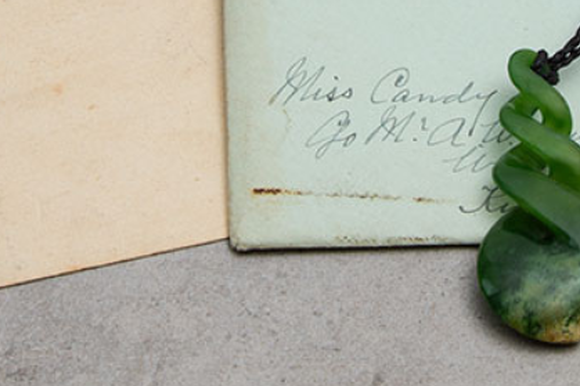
The distance between the lens and the green pounamu pendant seen at (547,220) is 399 mm.
The surface at (39,175) appears at a camera distance of 419 mm.
The distance between the lens and the surface at (60,61) is 432 mm.
The distance between the lens and the surface at (287,342) is 403 mm.
The z-distance from the camera to the surface at (539,28) is 431 mm.
